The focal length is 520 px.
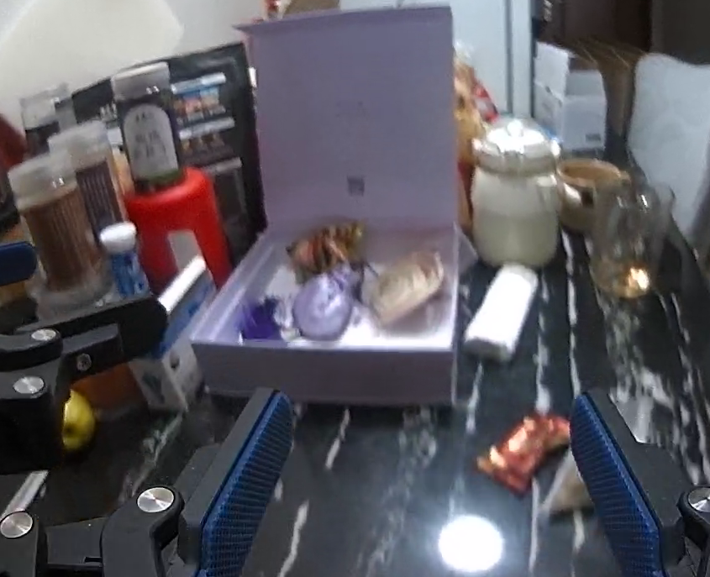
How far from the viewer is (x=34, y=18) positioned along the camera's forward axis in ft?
1.518

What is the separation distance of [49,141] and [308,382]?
1.027 feet

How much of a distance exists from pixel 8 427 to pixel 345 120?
19.48 inches

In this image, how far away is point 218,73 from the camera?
54.6 centimetres

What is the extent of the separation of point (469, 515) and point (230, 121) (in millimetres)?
474

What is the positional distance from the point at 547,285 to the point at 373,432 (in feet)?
0.862

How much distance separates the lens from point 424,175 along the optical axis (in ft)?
1.776

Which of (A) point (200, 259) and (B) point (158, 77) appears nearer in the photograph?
(B) point (158, 77)

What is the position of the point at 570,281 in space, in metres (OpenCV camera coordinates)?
(0.234, -0.006, 0.531)

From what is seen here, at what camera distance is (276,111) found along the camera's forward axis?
0.550 meters

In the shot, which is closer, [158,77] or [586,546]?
[586,546]

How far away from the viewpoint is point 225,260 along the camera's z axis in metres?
0.545

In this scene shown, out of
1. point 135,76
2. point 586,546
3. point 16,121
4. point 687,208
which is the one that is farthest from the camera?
point 687,208

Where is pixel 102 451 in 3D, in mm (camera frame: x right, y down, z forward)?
(-222, 141, 397)

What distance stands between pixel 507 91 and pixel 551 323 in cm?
81.8

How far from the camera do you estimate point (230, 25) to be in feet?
3.031

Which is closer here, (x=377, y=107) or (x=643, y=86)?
(x=377, y=107)

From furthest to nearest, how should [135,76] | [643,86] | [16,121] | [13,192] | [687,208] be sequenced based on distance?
[643,86] → [687,208] → [16,121] → [135,76] → [13,192]

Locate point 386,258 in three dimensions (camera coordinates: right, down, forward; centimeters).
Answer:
(3.6, -3.4, 58.7)

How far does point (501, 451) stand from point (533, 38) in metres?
1.022

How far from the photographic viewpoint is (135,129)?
1.426ft

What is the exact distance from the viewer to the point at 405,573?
284 millimetres

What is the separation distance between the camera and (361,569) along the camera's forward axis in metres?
0.291
